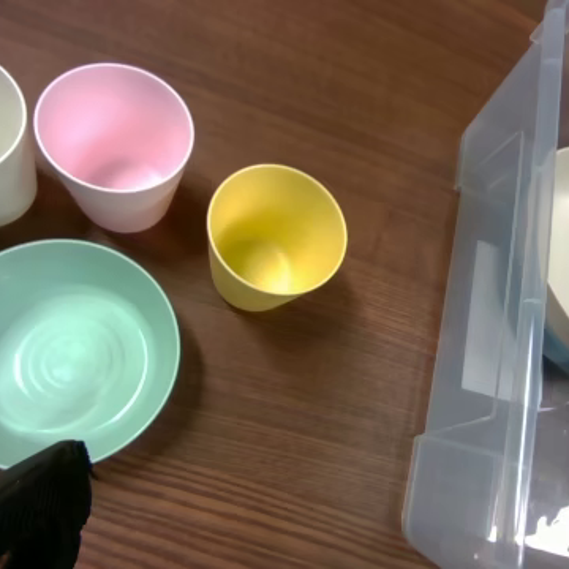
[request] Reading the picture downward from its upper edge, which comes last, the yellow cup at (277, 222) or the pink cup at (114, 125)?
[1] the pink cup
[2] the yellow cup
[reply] 2
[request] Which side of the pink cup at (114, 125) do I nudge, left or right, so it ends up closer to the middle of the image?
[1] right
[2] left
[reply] 2
